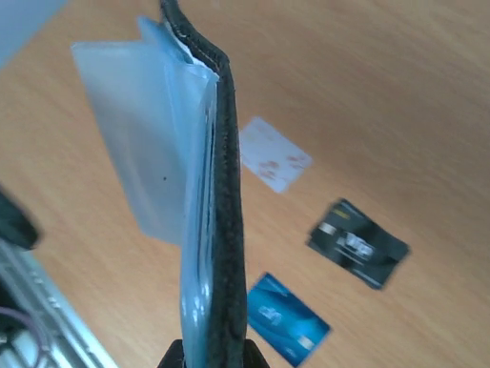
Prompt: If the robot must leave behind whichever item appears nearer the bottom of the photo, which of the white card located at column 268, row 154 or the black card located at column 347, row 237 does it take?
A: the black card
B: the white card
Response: B

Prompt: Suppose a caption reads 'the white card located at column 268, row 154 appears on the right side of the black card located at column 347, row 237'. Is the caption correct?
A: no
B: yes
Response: A

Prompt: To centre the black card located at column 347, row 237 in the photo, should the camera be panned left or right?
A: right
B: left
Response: A

